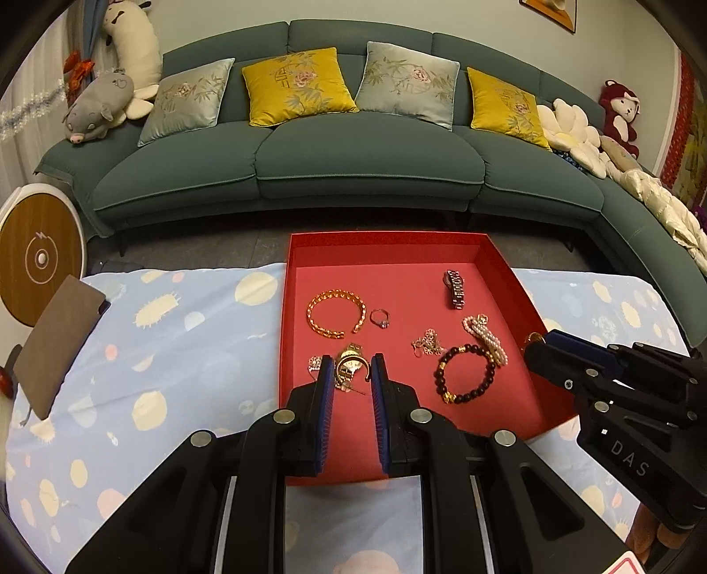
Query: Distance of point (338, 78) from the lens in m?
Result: about 0.869 meters
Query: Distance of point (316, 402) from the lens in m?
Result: about 0.083 meters
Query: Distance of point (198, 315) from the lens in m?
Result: about 0.265 meters
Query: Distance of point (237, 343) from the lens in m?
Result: about 0.249 meters
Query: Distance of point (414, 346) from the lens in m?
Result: about 0.258 meters
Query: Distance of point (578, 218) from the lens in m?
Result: about 0.823 meters
